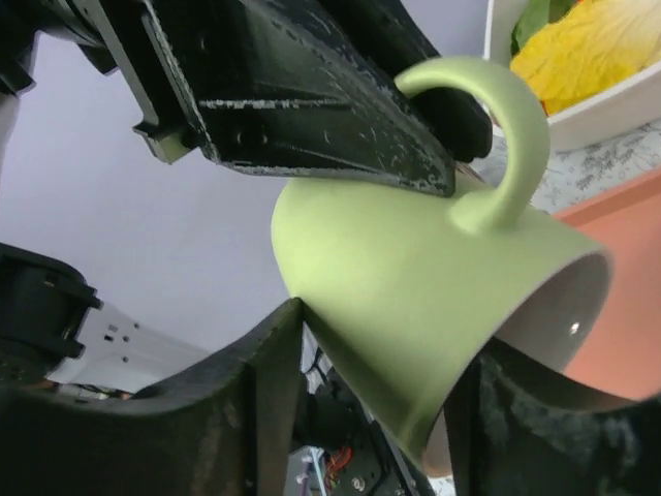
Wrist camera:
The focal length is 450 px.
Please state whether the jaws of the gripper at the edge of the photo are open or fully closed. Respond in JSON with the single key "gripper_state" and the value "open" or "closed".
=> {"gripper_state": "open"}
What is the distance between the camera and the spot at pixel (465,405) (cm)? Leave out the unit.
=> 9.6
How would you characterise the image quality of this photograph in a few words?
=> Adequately lit, but somewhat soft.
Which would the camera see as farther away: the mug near (396,269) or the spot at pixel (58,86)?
=> spot at pixel (58,86)
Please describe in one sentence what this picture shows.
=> The picture shows a pale green mug tilted on its side among black robotic gripper fingers, with a salmon-coloured surface and part of a white container holding yellow and green items in the background.
